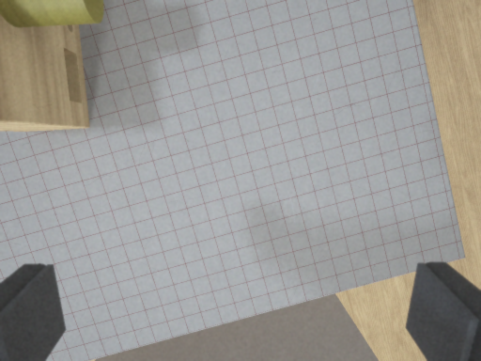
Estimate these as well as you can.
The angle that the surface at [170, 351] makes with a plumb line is 0 deg.
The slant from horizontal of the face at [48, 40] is 90 deg.
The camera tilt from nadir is 7 deg.
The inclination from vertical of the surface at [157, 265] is 90 deg.
